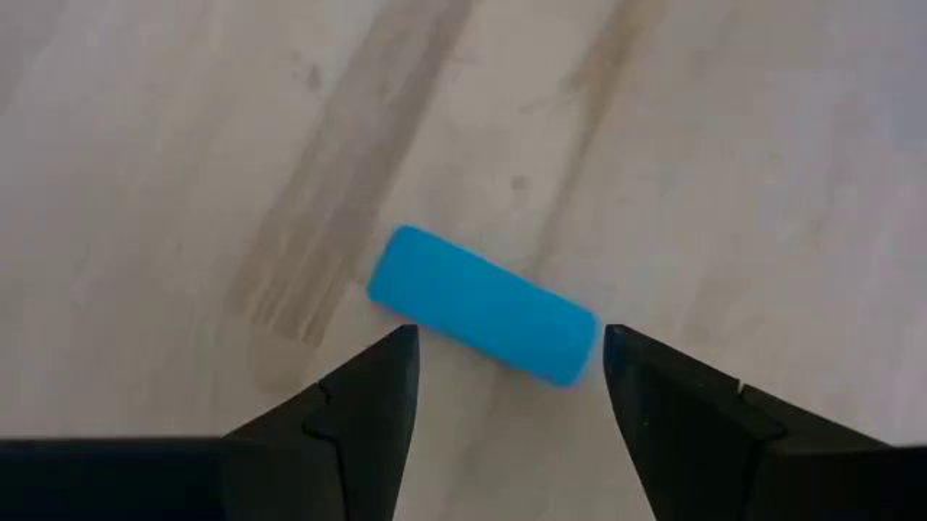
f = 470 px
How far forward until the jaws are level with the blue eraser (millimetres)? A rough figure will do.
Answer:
15 mm along the approach axis.
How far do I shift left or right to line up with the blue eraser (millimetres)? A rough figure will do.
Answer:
Around 9 mm to the left.
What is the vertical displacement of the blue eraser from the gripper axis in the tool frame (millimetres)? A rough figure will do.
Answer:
Jog 4 mm up.
